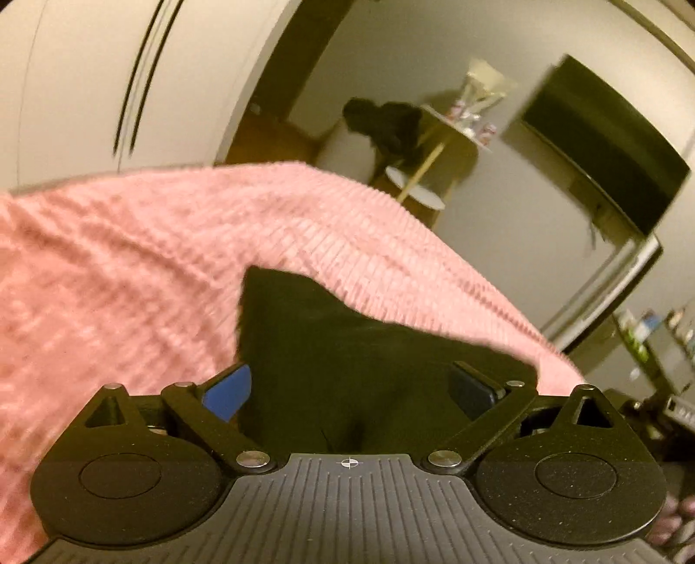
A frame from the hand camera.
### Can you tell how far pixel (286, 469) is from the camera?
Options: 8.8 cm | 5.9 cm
5.9 cm

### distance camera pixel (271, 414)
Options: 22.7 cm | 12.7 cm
22.7 cm

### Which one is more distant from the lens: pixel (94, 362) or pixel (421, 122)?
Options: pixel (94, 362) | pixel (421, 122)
pixel (421, 122)

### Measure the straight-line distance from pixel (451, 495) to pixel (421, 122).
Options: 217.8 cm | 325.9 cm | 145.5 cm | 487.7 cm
217.8 cm

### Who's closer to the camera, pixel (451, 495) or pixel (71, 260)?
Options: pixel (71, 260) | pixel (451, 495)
pixel (451, 495)

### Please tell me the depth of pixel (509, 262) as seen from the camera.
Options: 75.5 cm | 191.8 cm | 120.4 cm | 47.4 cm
191.8 cm

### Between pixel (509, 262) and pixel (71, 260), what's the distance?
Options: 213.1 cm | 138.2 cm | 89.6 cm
213.1 cm

